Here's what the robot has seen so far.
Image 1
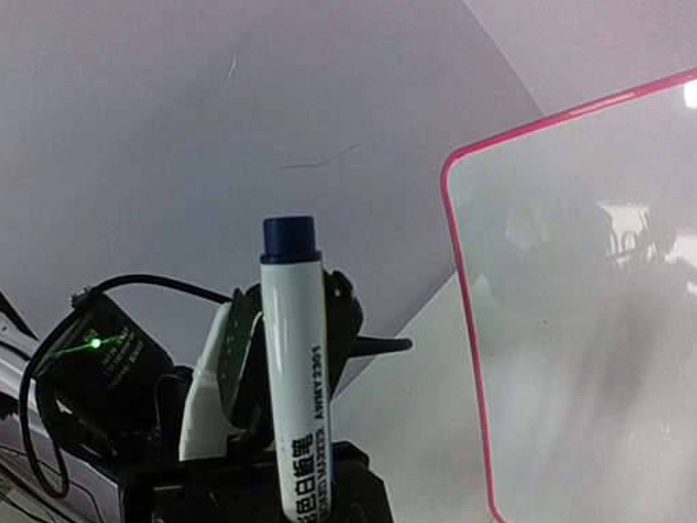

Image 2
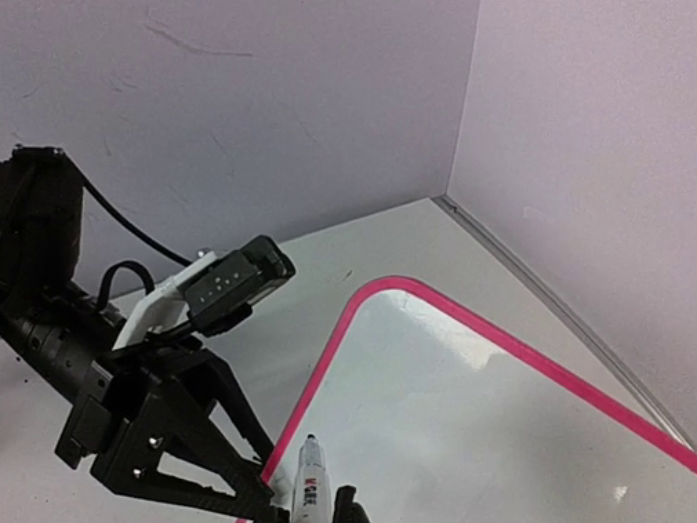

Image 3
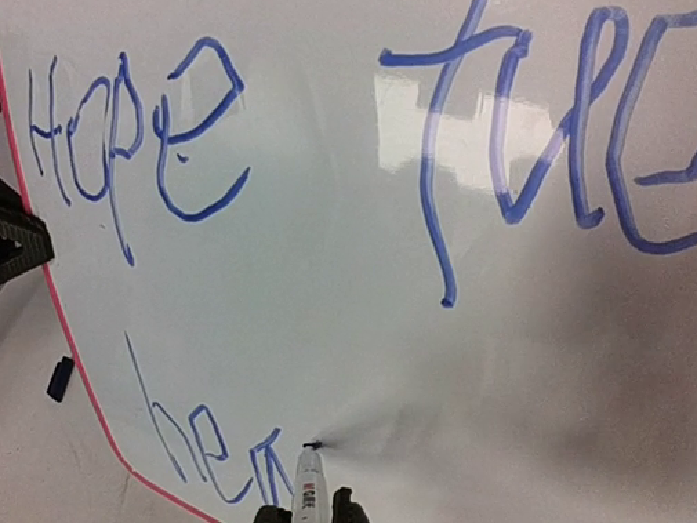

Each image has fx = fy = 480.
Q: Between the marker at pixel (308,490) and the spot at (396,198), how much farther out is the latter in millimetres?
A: I'd say 21 mm.
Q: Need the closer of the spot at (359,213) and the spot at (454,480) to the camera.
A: The spot at (359,213) is the nearer one.
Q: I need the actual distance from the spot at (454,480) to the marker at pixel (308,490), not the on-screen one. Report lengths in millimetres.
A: ~66 mm
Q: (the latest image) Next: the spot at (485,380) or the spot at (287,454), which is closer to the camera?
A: The spot at (485,380), it seems.
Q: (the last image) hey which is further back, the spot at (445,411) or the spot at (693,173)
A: The farther one is the spot at (445,411).
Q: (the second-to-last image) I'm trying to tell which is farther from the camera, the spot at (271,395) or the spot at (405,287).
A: Probably the spot at (271,395).
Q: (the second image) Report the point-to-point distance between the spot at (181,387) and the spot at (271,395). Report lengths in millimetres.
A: They're about 249 mm apart.
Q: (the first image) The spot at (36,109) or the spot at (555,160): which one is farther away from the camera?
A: The spot at (36,109) is further.
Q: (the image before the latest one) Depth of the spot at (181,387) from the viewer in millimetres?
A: Around 212 mm.
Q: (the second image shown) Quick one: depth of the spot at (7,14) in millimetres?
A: 310 mm, roughly.
